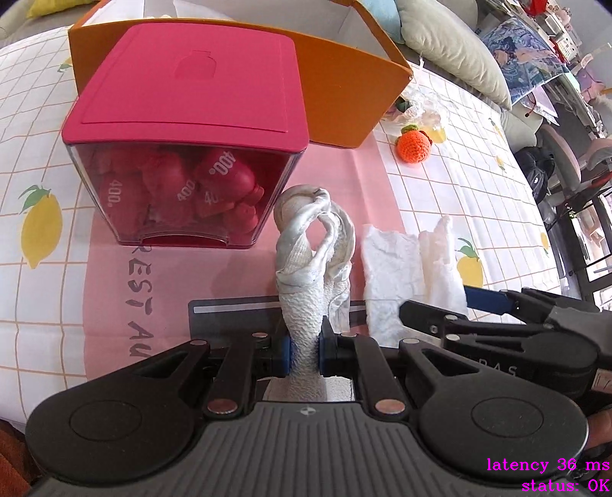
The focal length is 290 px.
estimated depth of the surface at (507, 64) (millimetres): 609
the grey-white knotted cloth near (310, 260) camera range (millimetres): 126
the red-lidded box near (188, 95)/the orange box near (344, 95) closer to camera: red-lidded box
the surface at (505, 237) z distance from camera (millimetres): 362
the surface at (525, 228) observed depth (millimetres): 405
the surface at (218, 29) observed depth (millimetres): 135
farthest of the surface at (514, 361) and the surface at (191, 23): surface at (191, 23)
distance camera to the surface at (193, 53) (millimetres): 120
